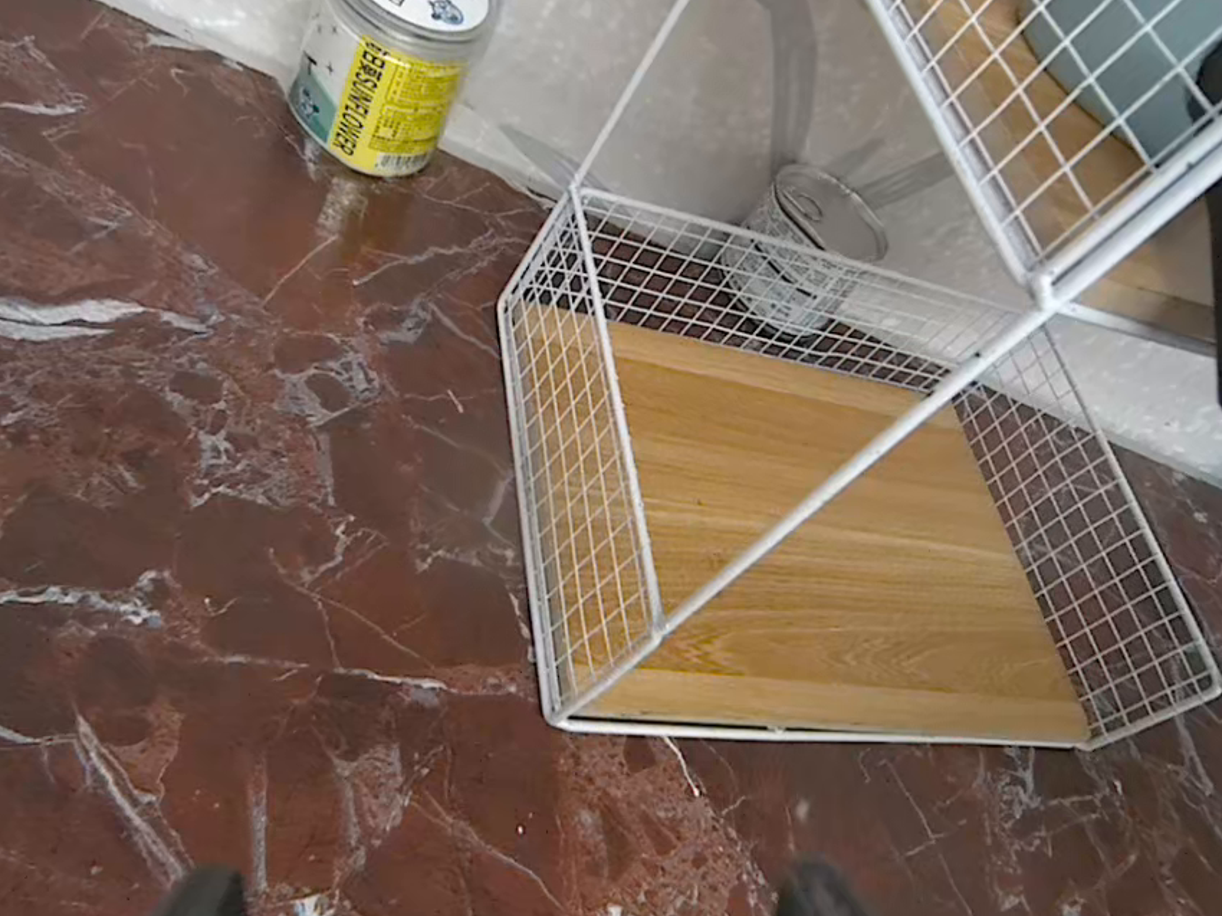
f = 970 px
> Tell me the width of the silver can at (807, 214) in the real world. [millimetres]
90 mm
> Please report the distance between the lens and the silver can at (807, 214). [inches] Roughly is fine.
21 in
